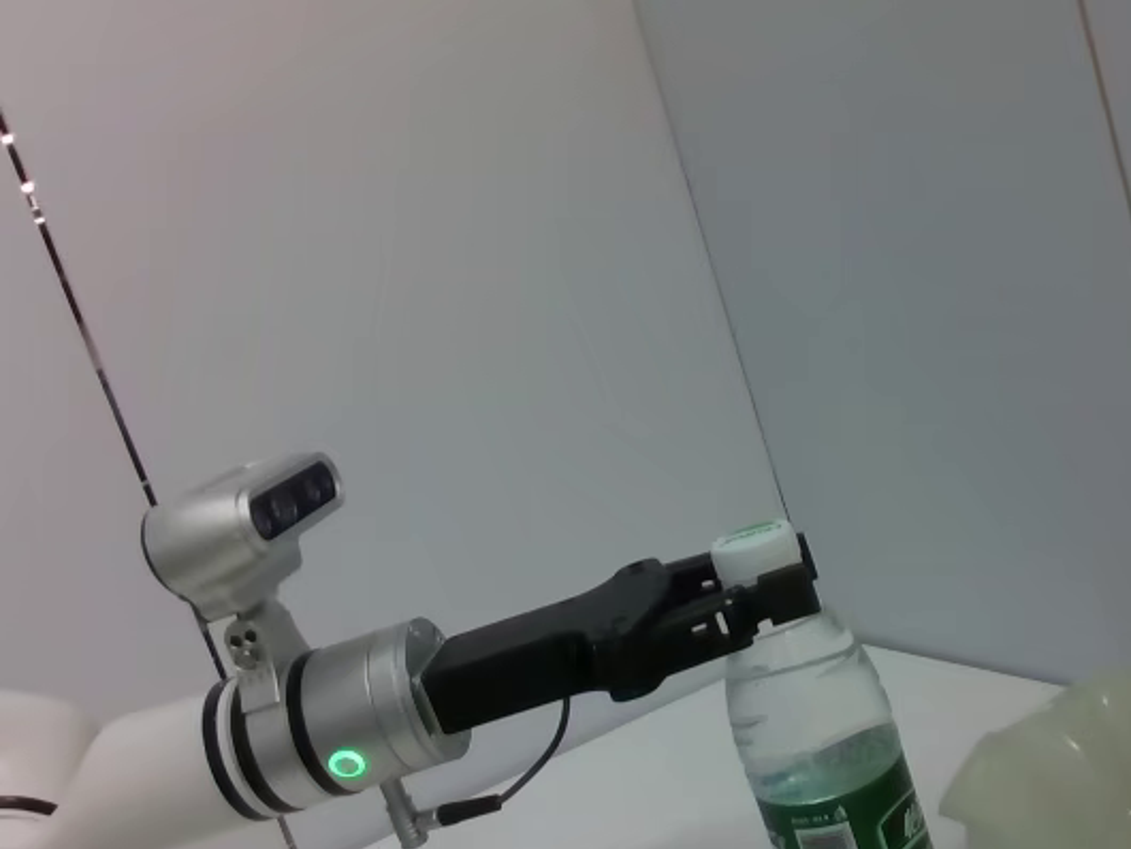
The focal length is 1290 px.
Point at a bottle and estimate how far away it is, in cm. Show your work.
Location: (814, 726)
Edge pixels: (768, 833), (913, 788)
Span in the image = sqrt((913 - 768)^2 + (833 - 788)^2) = 152 px
Actual span: about 5.6 cm
Distance = focal length * actual span / span in the image = 1290 * 5.6 / 152 = 47.5 cm
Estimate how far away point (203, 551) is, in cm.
47.9
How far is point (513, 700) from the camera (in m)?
0.496
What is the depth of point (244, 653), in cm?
50.2
